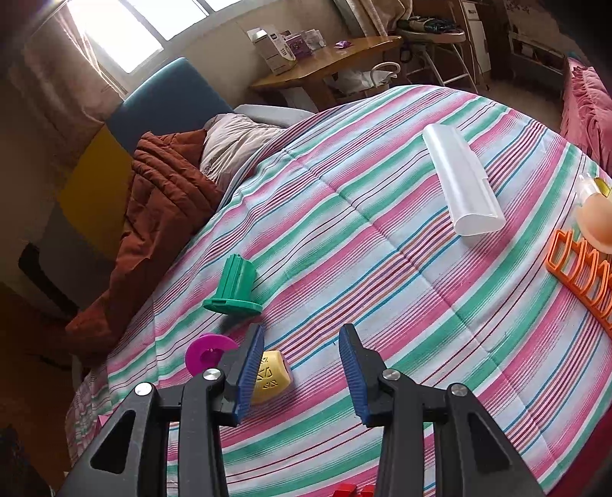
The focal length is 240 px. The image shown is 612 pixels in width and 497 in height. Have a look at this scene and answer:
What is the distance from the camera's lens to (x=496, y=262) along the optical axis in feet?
0.49

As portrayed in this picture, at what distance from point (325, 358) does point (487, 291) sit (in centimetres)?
14.7

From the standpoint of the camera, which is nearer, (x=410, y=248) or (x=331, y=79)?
(x=410, y=248)

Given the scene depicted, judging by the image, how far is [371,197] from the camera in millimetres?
242

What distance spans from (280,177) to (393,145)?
0.17 metres

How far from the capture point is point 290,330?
0.698ft

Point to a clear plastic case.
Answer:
(463, 183)

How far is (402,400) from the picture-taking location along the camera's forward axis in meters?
0.06

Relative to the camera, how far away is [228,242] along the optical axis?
0.32 m

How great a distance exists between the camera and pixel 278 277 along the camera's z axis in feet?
0.81

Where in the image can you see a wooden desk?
[328, 64]

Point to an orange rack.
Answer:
(581, 267)

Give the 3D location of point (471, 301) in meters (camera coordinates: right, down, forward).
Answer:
(0.134, 0.027, 0.148)

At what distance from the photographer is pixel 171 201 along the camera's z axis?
0.36 m

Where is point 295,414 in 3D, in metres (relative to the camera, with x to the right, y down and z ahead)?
(-0.005, 0.124, 0.170)

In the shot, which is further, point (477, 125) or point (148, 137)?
point (148, 137)

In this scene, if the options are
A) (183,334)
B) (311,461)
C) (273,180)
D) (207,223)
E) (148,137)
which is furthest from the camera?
(148,137)

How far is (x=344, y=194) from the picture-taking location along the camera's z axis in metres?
0.26

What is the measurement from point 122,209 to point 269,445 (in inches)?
35.56

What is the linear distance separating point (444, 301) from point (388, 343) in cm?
5.6
